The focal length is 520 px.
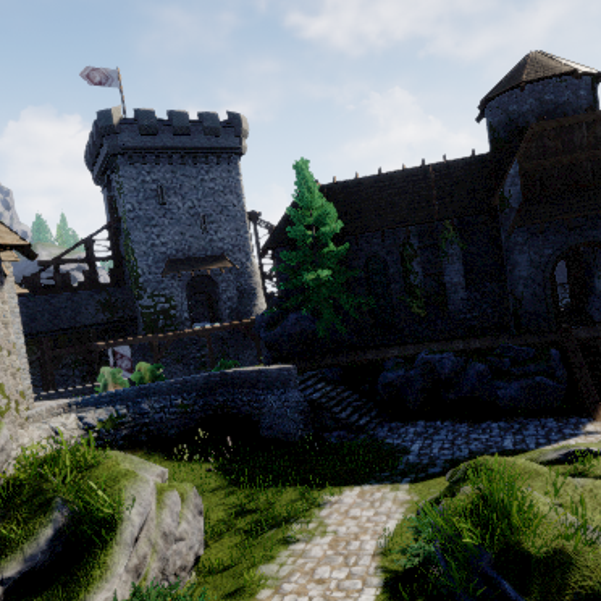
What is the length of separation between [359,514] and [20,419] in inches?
407

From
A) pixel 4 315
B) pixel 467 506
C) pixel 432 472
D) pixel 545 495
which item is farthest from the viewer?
pixel 4 315

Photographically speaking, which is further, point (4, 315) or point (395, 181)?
point (395, 181)

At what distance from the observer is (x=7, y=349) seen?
15.4 meters

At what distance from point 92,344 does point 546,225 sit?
3027 cm

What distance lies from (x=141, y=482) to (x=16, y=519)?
6.40 ft

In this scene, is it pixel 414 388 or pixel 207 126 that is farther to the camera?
pixel 207 126

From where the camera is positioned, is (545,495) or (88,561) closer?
(88,561)

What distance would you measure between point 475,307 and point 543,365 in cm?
760

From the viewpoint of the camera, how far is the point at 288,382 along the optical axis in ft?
63.8

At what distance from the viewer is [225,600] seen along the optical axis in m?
8.78

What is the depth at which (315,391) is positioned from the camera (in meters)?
19.9

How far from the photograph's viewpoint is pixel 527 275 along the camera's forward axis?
22.3m

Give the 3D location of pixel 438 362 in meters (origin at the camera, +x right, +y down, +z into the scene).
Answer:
(5.38, 2.40, 19.79)

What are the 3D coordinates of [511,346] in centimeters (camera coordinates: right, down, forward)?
(808, 175, 1940)

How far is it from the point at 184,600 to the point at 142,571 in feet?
3.64

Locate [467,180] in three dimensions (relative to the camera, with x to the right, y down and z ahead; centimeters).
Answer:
(864, -619, 2627)

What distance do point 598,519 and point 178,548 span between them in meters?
7.74

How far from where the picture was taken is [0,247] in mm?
15986

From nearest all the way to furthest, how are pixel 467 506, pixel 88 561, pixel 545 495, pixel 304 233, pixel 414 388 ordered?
pixel 467 506
pixel 88 561
pixel 545 495
pixel 414 388
pixel 304 233

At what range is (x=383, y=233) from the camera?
2658 centimetres

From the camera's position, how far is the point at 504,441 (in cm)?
1541

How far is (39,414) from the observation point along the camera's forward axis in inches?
702
